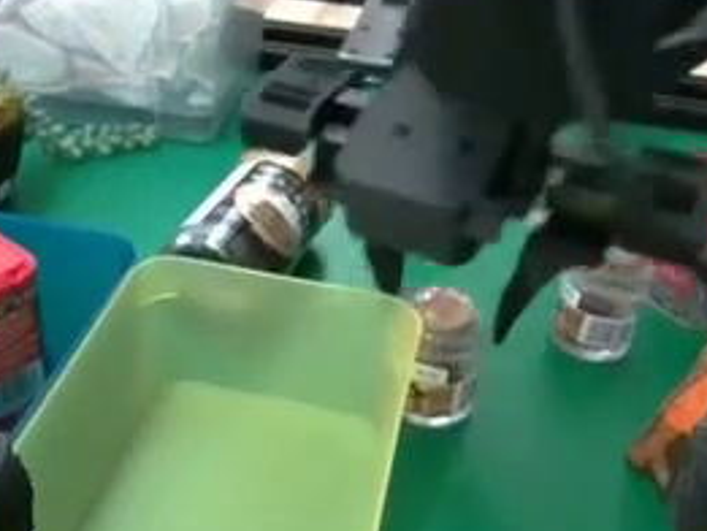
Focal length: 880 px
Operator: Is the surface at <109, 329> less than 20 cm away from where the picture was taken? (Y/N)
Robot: N
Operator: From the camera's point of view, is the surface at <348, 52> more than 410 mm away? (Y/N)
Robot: Y
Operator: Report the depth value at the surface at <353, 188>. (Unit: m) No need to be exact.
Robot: 0.28 m, roughly.
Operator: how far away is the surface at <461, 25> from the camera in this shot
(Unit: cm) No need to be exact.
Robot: Depth: 23 cm.
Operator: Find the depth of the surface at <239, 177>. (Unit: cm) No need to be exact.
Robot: I'd estimate 47 cm.
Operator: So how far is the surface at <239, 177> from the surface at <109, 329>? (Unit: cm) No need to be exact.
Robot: Around 14 cm, point to point.
